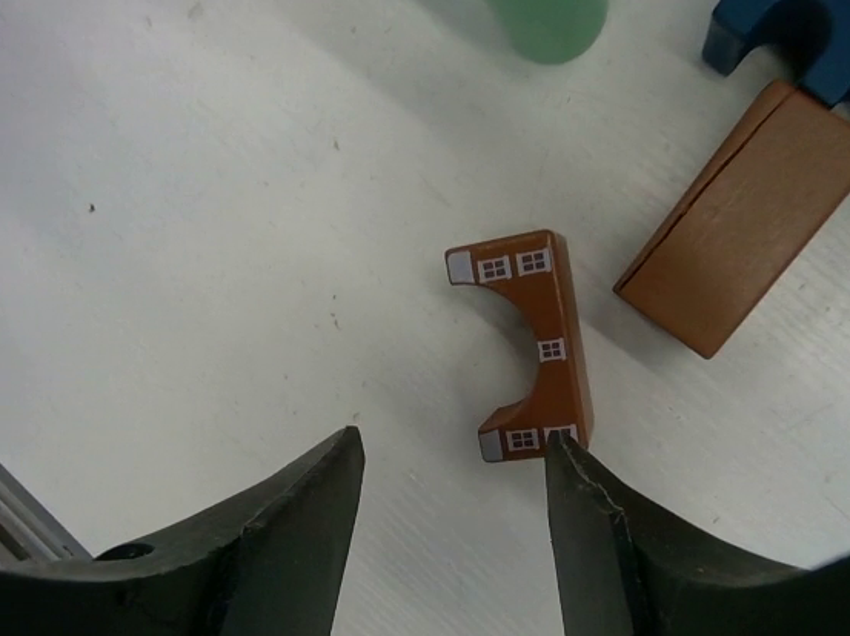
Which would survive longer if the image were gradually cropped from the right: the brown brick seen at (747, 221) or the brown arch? The brown arch
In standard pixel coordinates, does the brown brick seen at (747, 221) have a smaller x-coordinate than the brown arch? No
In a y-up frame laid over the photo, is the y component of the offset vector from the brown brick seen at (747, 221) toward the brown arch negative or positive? Negative
